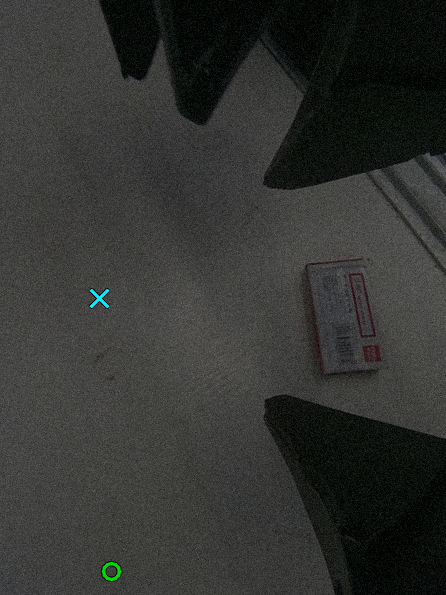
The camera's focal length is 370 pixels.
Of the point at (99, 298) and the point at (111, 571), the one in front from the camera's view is the point at (111, 571).
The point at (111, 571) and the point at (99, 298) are 159 mm apart.
